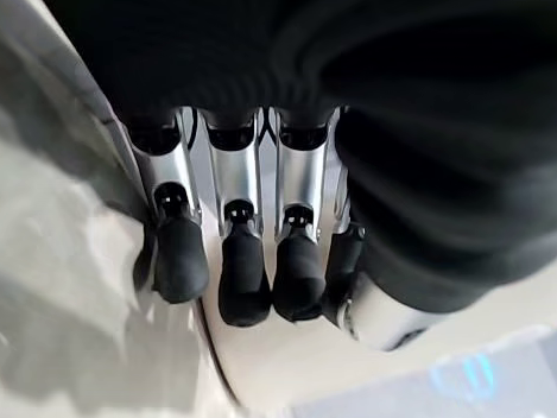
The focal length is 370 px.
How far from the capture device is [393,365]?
0.161 meters

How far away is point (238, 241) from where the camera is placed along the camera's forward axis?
0.138 metres

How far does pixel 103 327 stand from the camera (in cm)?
8.1

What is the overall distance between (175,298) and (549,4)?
105 millimetres

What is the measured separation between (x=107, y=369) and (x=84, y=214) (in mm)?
37

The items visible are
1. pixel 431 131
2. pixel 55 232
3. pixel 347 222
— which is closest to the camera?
pixel 431 131

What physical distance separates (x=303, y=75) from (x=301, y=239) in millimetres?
77

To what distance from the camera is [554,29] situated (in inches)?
1.63

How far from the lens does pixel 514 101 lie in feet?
0.146

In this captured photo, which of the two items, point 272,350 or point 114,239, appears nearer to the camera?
point 114,239

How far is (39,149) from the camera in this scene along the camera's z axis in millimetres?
78

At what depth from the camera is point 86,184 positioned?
0.092m

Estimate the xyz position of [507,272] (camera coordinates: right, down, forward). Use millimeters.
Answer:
(39, 11, 63)

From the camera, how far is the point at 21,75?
79 mm

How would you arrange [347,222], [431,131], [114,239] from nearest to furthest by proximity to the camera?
[431,131] < [114,239] < [347,222]

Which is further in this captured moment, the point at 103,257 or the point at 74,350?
the point at 103,257

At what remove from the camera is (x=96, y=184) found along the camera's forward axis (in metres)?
0.098

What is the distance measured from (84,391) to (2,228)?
0.034 metres

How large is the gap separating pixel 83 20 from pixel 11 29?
2.3 cm

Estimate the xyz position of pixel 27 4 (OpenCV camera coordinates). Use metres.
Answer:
(-0.050, -0.041, 0.079)

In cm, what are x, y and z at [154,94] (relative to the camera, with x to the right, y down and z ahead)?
(-2.6, -2.4, 8.1)

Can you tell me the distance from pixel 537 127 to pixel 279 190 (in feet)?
0.313
